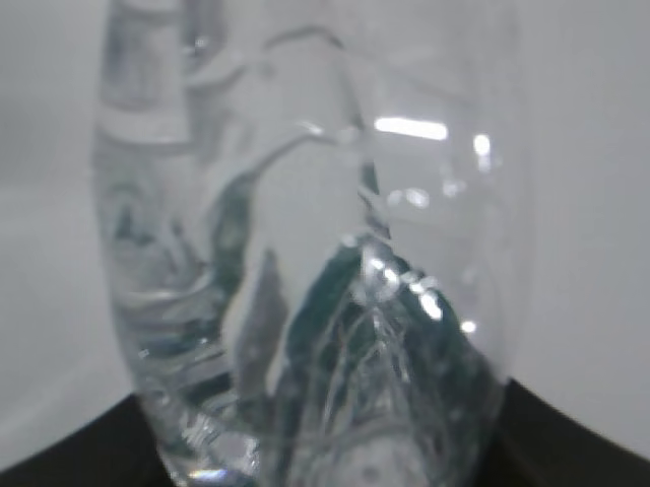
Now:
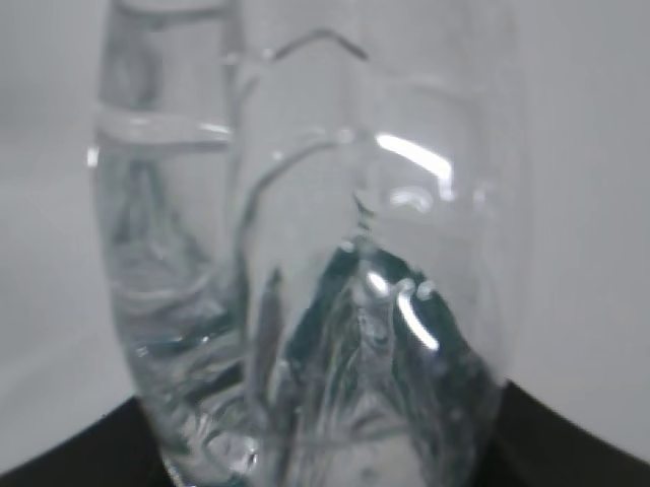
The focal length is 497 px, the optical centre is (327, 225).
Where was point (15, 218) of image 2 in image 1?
[47, 236]
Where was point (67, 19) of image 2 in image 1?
[77, 37]
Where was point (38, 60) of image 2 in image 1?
[52, 80]
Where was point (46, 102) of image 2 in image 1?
[65, 121]
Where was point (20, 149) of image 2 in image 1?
[45, 169]
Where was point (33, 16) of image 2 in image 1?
[43, 38]
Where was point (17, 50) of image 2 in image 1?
[32, 72]
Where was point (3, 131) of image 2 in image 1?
[27, 153]
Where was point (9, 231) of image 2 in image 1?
[43, 249]
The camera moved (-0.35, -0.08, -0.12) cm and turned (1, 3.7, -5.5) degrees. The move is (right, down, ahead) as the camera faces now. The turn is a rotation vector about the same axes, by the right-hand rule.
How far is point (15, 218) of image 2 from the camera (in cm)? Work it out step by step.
In image 1: (47, 236)
Lens distortion: small
Without the rotation = (47, 236) rotated by (-1, -3.7, 5.5) degrees = (3, 216)
Parallax in x = 3 - 15 = -12 px
Pixels from centre = 3 - 327 = -324 px
Depth = (focal length × move right - pixels from centre × move ahead) / parallax = (497 × (-0.35) - (-324) × (-0.12)) / (-12) = (-173.95 - 38.88) / (-12) = -212.83 / (-12) = 17.7 cm
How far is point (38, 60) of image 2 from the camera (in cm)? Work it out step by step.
In image 1: (52, 80)
Lens distortion: small
Without the rotation = (52, 80) rotated by (-1, -3.7, 5.5) degrees = (26, 56)
Parallax in x = 26 - 38 = -12 px
Pixels from centre = 26 - 327 = -301 px
Depth = (focal length × move right - pixels from centre × move ahead) / parallax = (497 × (-0.35) - (-301) × (-0.12)) / (-12) = (-173.95 - 36.12) / (-12) = -210.07 / (-12) = 17.5 cm
